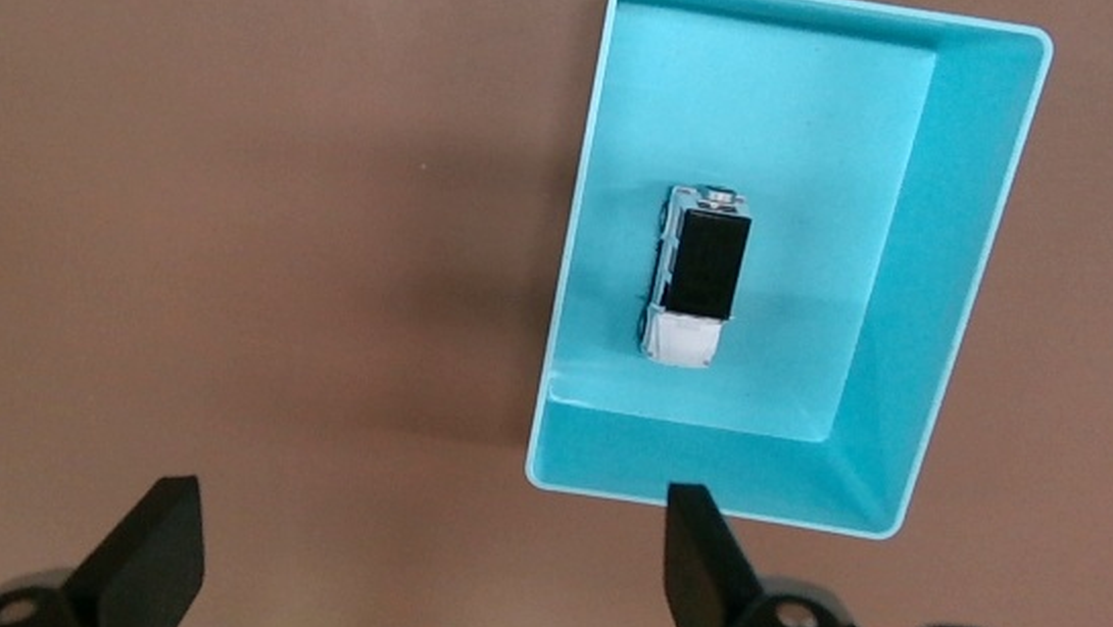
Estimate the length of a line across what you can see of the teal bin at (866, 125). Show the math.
Real size ≈ 25.0 cm
Edge pixels: (571, 219), (975, 290)
Size in pixels = √((975 − 571)² + (290 − 219)²) = 410 px
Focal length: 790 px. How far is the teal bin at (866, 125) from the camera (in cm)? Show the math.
Depth = focal length × real size ÷ size in pixels = 790 × 25.0 ÷ 410 = 48.2 cm
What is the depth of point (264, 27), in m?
0.534
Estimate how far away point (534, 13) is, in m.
0.525
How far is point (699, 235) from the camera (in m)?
0.499
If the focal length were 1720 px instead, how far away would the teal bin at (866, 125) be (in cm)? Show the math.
Depth = focal length × real size ÷ size in pixels = 1720 × 25.0 ÷ 410 = 104.9 cm
